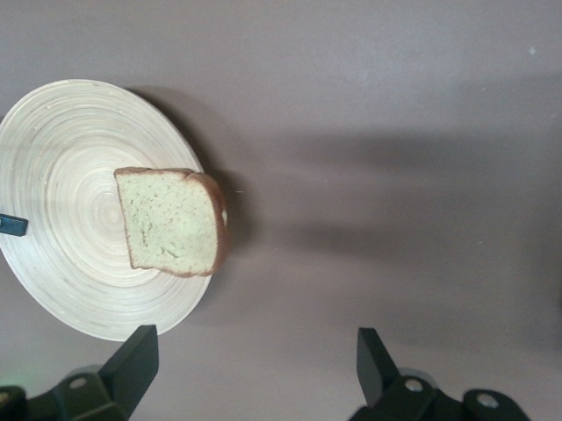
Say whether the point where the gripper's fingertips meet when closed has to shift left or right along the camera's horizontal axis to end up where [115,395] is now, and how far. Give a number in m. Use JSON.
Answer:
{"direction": "left", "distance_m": 0.046}

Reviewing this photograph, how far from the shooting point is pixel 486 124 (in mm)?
295

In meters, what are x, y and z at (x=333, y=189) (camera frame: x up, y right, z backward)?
(0.024, 0.052, -0.351)

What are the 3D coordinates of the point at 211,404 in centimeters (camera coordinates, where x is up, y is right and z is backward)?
(-28.3, -10.5, -49.4)

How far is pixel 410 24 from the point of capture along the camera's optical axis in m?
0.29

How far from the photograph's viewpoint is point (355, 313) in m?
0.39

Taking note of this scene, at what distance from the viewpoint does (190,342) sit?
47.1 cm

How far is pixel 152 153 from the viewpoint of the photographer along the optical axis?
373 millimetres

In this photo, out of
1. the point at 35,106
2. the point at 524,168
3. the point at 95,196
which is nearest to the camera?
the point at 524,168

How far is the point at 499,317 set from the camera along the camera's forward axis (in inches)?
13.41

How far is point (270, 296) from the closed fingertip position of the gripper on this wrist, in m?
0.25

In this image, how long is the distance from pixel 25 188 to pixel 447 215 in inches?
19.95

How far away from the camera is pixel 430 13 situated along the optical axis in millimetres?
283

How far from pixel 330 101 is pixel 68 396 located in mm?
299

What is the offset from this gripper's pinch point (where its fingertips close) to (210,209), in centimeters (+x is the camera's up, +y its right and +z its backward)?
(6.2, -6.0, -16.7)

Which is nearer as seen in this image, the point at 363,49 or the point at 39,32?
the point at 363,49

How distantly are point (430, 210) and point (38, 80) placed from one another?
0.48 metres

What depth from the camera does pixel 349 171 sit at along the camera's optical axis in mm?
341

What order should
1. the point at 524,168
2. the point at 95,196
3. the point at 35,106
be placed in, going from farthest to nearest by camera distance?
the point at 95,196, the point at 35,106, the point at 524,168

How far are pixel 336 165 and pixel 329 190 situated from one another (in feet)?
0.09

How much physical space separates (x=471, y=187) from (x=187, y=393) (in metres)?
0.47

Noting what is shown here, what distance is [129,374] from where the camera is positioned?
0.400 ft

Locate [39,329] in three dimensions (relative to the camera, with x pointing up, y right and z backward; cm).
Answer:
(-19.8, -40.8, -56.5)

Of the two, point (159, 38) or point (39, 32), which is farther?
point (39, 32)

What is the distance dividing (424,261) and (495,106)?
157 mm

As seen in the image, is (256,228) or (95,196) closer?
(256,228)

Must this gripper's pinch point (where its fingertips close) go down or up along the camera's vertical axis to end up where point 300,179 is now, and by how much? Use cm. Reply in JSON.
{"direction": "up", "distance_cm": 9.4}
